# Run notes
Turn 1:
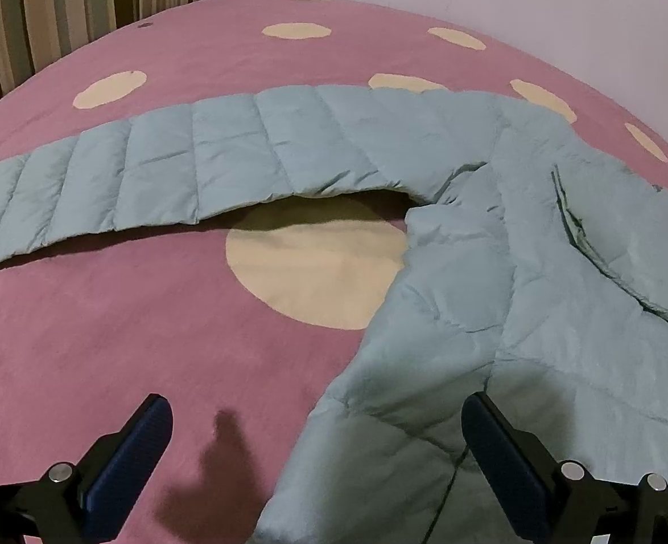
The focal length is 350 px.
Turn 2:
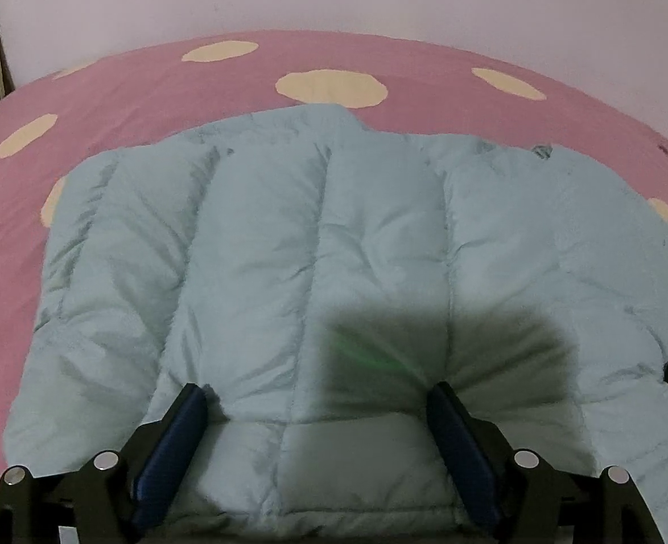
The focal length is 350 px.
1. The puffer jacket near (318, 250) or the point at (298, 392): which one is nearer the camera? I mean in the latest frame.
The point at (298, 392).
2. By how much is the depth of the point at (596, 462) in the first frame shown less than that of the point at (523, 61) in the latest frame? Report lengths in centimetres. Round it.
39 centimeters.
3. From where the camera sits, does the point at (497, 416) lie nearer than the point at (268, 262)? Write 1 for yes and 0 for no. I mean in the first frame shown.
1
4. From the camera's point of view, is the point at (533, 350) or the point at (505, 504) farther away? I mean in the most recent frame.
The point at (533, 350).
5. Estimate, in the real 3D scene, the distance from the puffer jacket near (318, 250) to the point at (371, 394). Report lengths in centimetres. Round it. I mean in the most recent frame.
About 6 centimeters.
